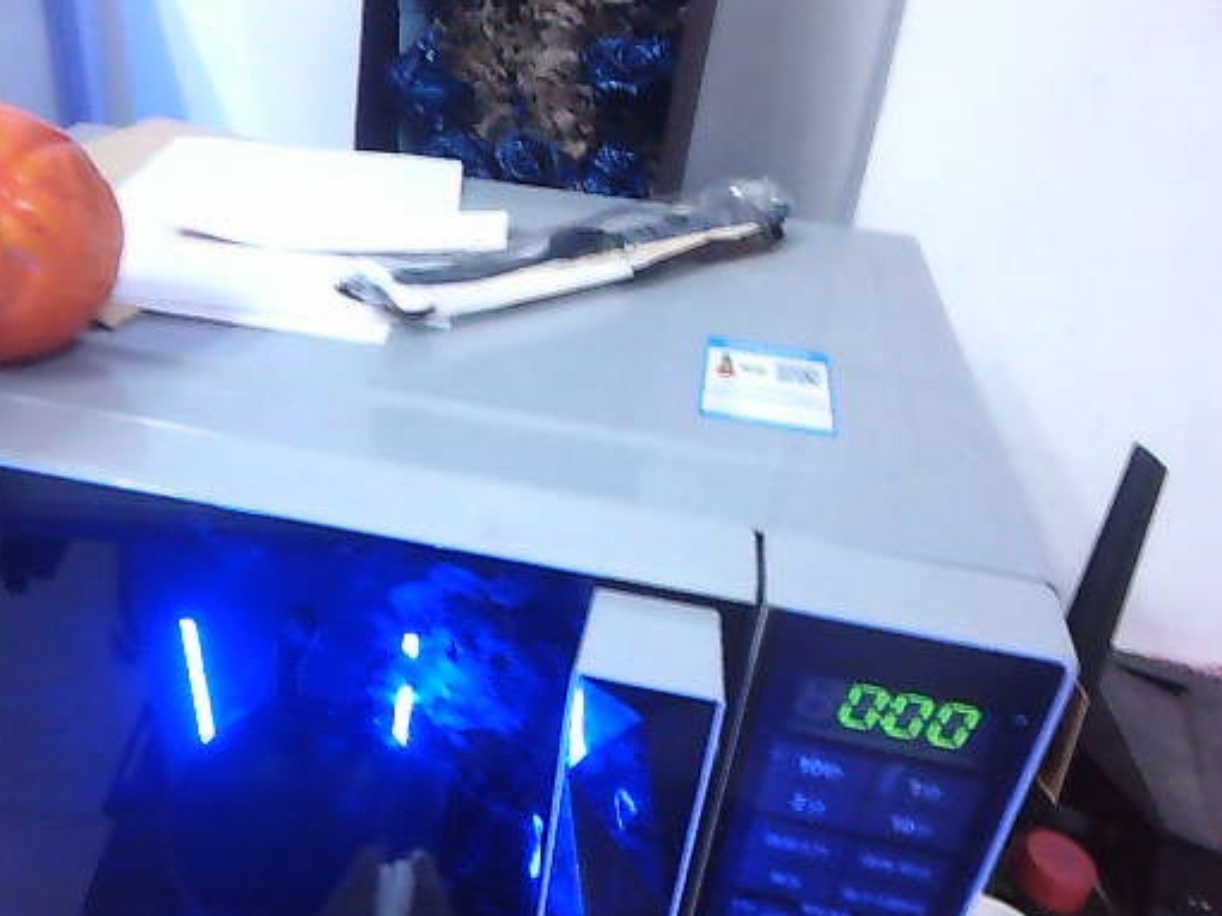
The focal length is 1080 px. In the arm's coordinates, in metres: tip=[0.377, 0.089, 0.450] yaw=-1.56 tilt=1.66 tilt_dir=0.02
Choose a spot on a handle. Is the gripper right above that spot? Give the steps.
Handle: pixel (634, 828)
Going straight down, the gripper lands: below the picture
Gap right in the picture ≈ 0.052 m
Gap up in the picture ≈ 0.140 m
Picture right, in the arm's axes = (cos(yaw), sin(yaw)) = (cos(-1.56), sin(-1.56)) = (0.011, -1.000)
Picture up, in the arm's axes = (-sin(yaw), cos(yaw)) = (1.000, 0.011)
Move = gap right × picture right + gap up × picture up = 0.052 × (0.011, -1.000) + 0.140 × (1.000, 0.011) = (0.141, -0.050) m
Target = tip + move = (0.377, 0.089) + (0.141, -0.050) = (0.518, 0.039) m
Length of the move = √(0.141² + (-0.050)²) = 0.150 m
Lined up (within 0.02 m)? 0.150 ≥ 0.02, so no
